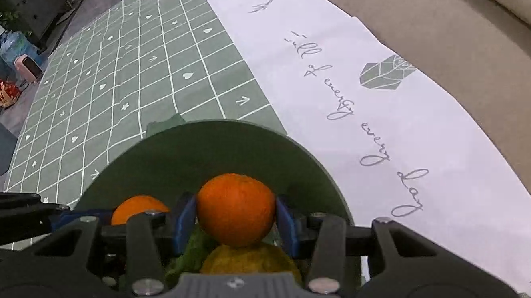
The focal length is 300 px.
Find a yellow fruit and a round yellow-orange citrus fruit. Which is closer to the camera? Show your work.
Yellow fruit: pixel (262, 257), depth ≈ 15.0 cm
Round yellow-orange citrus fruit: pixel (235, 205), depth ≈ 12.6 cm
Compare the depths: 12.6 < 15.0
Closer: round yellow-orange citrus fruit
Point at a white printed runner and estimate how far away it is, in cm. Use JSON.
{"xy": [404, 153], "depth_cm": 21.2}
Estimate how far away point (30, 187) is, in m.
0.37
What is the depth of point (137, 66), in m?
0.46
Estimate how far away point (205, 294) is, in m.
0.06
